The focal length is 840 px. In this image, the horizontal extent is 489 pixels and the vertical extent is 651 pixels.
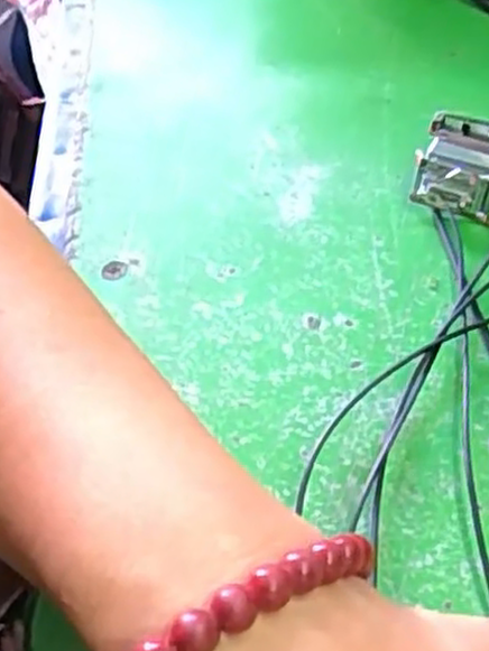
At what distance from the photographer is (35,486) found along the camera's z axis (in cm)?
16.5

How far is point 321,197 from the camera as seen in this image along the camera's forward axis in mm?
332

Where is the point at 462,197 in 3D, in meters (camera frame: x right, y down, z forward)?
(0.080, -0.047, 0.307)

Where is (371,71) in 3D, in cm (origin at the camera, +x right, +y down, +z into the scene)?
(5.7, -11.1, 37.7)

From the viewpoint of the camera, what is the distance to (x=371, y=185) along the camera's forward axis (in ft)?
1.09

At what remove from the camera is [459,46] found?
37.9 centimetres

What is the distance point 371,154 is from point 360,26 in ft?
0.28

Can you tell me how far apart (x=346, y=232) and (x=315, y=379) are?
69 millimetres

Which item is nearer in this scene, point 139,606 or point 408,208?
point 139,606

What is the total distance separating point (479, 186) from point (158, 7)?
20.3cm

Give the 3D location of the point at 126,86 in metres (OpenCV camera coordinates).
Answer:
(-0.052, -0.105, 0.392)

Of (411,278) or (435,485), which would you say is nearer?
(435,485)

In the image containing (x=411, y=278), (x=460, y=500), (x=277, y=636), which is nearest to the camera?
(x=277, y=636)

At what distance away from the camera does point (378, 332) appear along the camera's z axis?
28.4cm

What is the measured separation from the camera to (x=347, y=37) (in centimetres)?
39.3

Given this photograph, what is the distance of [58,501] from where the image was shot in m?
0.16

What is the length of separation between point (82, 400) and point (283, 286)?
5.44 inches

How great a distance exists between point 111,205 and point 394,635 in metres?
0.23

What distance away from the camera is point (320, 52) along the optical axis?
0.39 meters

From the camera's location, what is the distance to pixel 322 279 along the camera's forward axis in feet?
1.00

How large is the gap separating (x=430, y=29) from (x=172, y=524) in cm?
30.6

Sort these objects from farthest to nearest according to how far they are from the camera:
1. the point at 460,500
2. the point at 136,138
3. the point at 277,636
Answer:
the point at 136,138 > the point at 460,500 > the point at 277,636
